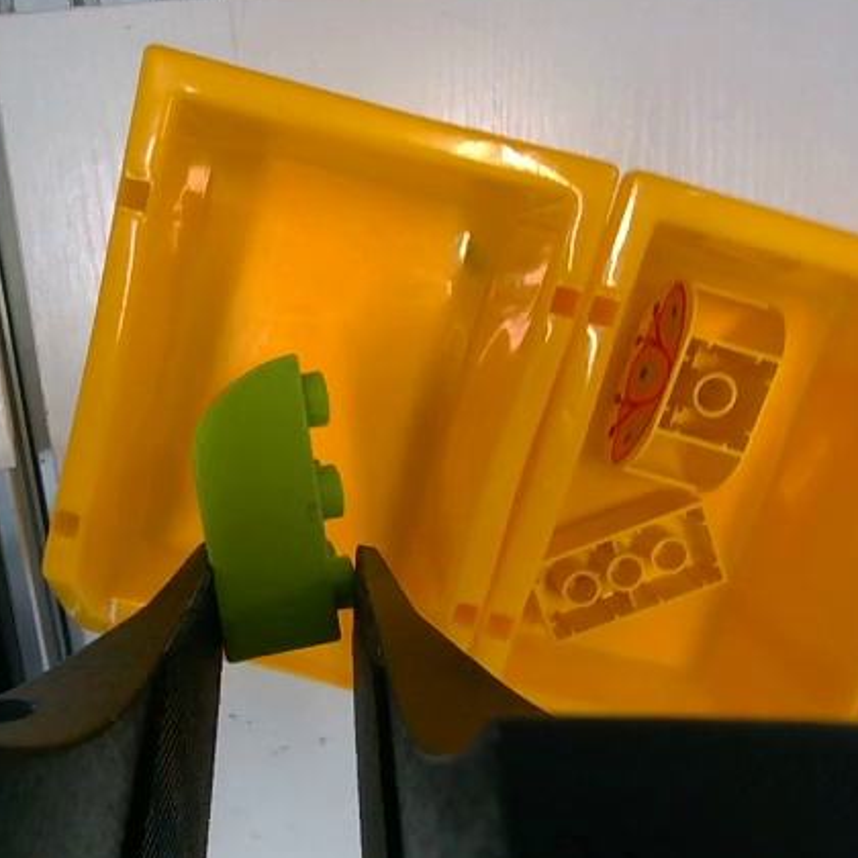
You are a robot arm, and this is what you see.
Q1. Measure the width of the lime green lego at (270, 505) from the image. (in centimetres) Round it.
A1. 2cm

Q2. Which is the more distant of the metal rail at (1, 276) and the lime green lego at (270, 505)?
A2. the metal rail

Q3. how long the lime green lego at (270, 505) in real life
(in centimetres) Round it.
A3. 5cm

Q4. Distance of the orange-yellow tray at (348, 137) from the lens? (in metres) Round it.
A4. 0.20m

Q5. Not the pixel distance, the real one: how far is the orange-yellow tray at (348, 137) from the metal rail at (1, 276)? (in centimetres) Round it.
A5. 15cm

